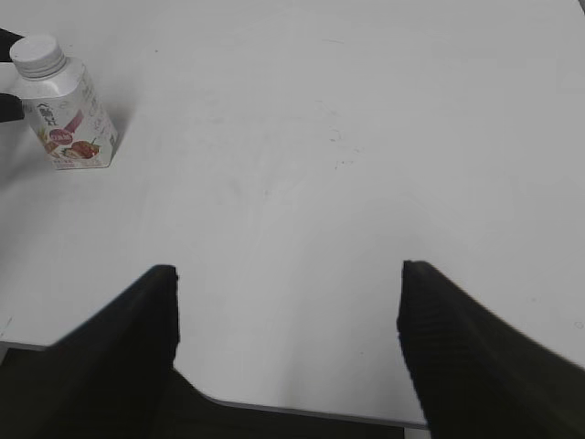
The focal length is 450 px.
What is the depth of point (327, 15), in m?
0.584
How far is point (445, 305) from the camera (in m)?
0.093
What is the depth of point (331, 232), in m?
0.385
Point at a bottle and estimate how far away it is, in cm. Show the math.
Location: (67, 113)
Opposite edges: (26, 36), (92, 167)
Size in pixels = √((92 − 26)² + (167 − 36)²) = 147 px
True size ≈ 12.4 cm
Distance from the camera = focal length × true size ÷ size in pixels = 450 × 12.4 ÷ 147 = 38.0 cm
